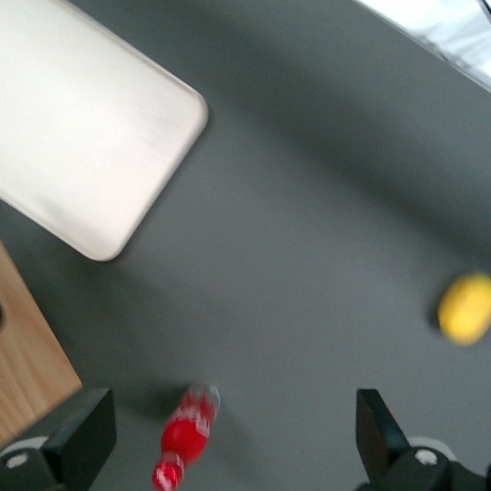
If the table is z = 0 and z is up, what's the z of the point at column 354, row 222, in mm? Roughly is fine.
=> The point at column 354, row 222 is 0mm above the table.
